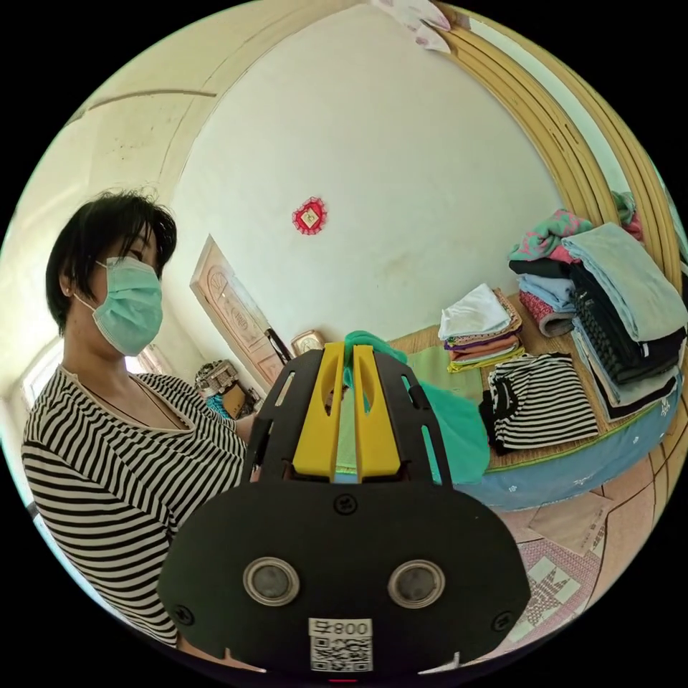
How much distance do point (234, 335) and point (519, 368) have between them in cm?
299.2

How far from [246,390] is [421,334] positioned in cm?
290.6

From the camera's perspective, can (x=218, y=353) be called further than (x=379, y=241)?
Yes

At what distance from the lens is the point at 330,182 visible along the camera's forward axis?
108.8 cm

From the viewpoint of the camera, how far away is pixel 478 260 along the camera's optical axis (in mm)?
1020

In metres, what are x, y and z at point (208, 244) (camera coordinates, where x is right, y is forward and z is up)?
(-1.610, 1.811, 1.229)

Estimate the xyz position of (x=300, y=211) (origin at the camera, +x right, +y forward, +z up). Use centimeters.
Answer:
(-34.8, 128.1, 103.9)

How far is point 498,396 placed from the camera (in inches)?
21.97

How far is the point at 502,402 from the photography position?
529mm

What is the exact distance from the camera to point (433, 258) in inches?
44.88

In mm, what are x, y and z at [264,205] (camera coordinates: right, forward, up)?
(-689, 1333, 1202)

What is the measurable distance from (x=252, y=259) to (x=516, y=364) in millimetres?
2078

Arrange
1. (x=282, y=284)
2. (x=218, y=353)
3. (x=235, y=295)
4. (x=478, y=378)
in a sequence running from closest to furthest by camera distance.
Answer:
(x=478, y=378) → (x=282, y=284) → (x=235, y=295) → (x=218, y=353)

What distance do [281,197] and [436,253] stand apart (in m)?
1.235

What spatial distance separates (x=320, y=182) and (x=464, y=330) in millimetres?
1326

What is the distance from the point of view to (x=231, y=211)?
1.448 metres

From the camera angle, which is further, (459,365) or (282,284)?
(282,284)

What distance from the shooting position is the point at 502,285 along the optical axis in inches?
40.35

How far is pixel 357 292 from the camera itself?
1483 mm

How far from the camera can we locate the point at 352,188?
1.072m

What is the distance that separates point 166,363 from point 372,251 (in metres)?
3.733

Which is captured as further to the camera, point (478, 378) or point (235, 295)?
point (235, 295)

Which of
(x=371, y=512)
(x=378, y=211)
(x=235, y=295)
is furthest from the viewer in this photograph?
(x=235, y=295)
